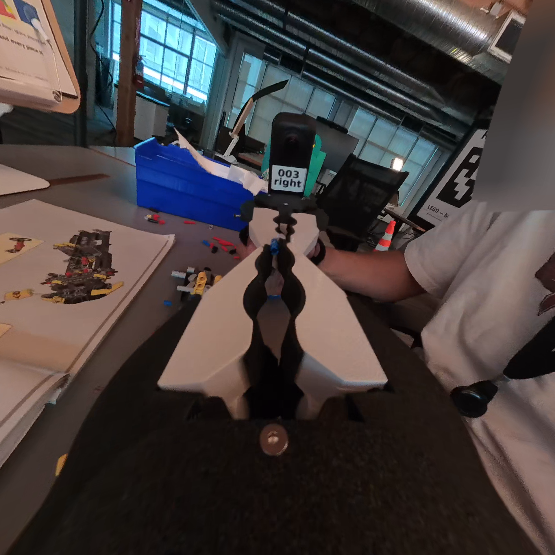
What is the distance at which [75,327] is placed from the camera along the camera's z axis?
0.194 meters

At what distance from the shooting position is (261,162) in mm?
2824

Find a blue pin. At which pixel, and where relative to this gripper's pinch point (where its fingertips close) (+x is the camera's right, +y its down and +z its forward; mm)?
(274, 244), offset (-2, -5, -15)

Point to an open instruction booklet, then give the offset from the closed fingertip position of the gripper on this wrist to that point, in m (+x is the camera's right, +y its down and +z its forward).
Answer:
(90, 270), offset (-0.208, 0.007, 0.106)

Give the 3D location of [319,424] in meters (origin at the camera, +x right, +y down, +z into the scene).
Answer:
(0.009, 0.033, 0.052)

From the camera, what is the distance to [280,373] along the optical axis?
0.760 ft

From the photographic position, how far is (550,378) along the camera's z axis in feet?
0.706

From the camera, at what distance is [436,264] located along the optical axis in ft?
1.263

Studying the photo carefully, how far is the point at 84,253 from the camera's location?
10.90 inches

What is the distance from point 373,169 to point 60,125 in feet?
14.650

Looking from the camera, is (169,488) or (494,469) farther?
(494,469)

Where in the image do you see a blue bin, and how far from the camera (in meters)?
[186, 186], 0.439 meters

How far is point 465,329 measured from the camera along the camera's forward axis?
0.299 metres

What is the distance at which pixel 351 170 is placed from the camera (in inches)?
55.39

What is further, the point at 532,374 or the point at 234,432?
the point at 532,374

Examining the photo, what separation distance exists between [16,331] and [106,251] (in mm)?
142

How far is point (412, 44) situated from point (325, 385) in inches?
231.50

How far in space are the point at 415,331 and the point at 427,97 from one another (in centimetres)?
599.3

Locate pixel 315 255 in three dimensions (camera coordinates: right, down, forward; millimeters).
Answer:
(38, -22, 234)

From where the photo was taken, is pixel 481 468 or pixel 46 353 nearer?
pixel 481 468
